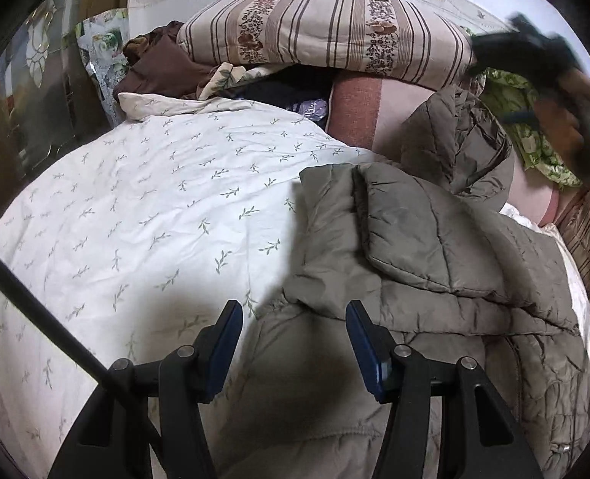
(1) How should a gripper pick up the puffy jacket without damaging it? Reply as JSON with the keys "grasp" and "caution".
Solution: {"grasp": "pinch a thick fold of the fabric and lift slowly", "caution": "avoid snagging the seams or zip, and expect the soft fabric to sag"}
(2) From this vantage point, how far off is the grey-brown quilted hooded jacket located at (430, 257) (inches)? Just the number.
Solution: 6.1
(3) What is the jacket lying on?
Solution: The bed
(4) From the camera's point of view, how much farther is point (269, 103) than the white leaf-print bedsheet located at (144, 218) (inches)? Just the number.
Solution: 10.1
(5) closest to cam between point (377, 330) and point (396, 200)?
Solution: point (377, 330)
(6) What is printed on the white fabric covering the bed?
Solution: Small leafy sprigs
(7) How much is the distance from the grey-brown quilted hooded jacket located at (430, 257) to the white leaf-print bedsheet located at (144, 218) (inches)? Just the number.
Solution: 11.4
